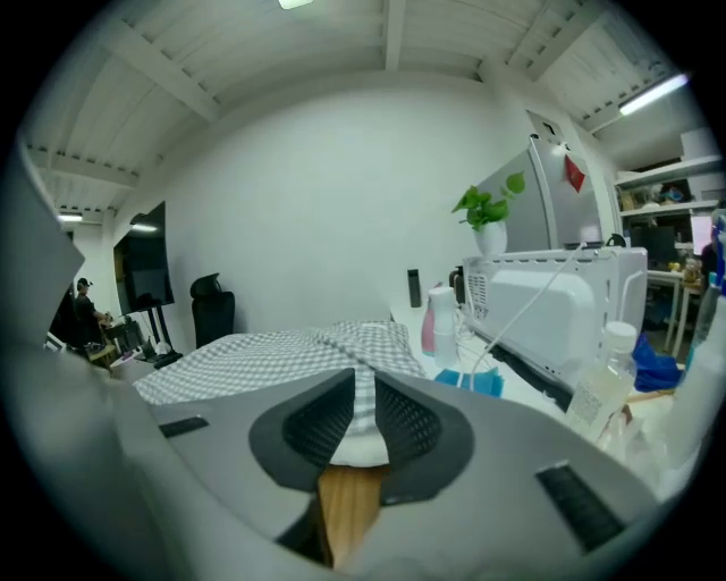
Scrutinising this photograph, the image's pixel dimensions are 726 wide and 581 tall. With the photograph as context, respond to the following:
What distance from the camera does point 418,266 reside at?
1.03 m

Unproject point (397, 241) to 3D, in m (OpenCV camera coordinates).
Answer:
(0.201, -0.290, 1.013)

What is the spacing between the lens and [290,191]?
1.00 metres

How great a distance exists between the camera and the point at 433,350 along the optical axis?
1.444 ft

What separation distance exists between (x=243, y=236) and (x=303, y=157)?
70.7cm

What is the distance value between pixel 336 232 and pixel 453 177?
859mm

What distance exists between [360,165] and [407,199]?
0.38m

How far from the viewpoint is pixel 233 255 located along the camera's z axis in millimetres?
1078

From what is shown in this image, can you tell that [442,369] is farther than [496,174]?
No

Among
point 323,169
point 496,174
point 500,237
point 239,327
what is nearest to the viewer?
point 500,237

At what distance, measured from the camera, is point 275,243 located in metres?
1.05

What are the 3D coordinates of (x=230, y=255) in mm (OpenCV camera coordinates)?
(-1010, -245, 1079)

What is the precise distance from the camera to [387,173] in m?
0.96

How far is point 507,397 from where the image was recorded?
0.24m

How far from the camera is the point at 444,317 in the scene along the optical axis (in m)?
0.37

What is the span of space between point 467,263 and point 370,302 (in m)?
0.67

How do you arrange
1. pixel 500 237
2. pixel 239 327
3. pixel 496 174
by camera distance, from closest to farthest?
pixel 500 237, pixel 496 174, pixel 239 327

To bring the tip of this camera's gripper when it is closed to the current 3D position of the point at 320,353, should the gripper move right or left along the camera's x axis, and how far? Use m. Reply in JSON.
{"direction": "left", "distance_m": 0.096}

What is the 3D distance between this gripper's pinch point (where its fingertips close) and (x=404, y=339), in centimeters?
34.1

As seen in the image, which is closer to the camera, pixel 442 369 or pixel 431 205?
pixel 442 369

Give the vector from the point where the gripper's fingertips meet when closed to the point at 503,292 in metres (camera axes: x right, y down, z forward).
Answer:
(0.325, -0.044, 0.222)

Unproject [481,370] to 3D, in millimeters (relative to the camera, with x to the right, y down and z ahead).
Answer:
(280, 198, 339)

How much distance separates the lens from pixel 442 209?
97.1 cm

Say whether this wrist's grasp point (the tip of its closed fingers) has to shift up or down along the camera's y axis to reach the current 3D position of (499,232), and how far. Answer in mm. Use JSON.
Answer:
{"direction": "up", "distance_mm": 203}

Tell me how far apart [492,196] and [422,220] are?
1.486ft

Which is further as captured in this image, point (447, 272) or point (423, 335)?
point (447, 272)

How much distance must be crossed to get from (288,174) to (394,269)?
97.5 centimetres
